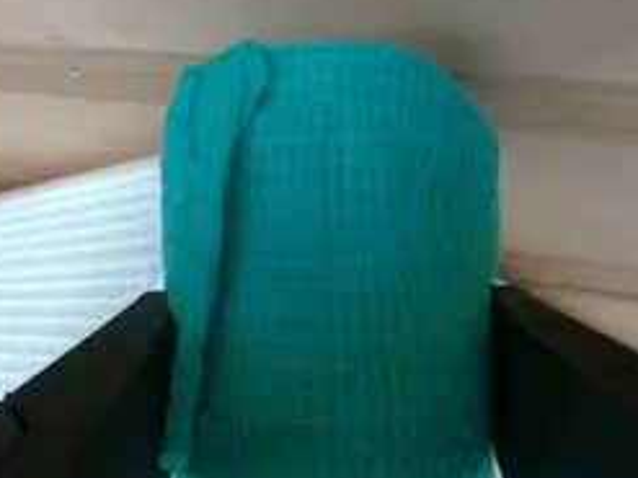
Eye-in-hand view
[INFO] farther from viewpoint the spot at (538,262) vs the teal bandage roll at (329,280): the spot at (538,262)
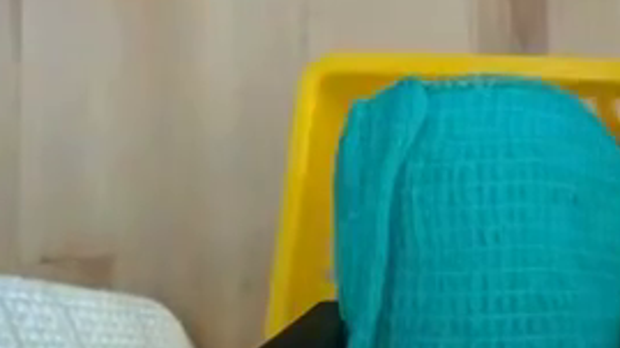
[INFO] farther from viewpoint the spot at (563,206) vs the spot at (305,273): the spot at (305,273)
